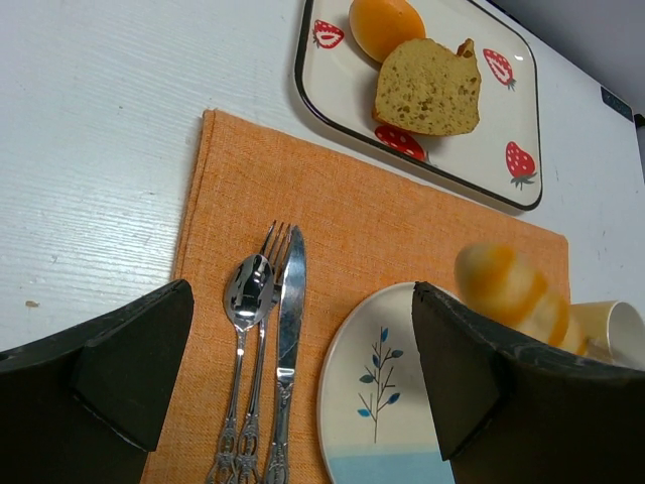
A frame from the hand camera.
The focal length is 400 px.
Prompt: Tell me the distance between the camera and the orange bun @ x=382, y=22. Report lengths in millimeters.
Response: Approximately 376 mm

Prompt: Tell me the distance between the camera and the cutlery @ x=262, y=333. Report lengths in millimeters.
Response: Approximately 292 mm

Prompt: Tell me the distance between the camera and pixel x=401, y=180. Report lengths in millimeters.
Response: Approximately 382 mm

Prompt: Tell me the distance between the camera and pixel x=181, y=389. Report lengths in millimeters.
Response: Approximately 254 mm

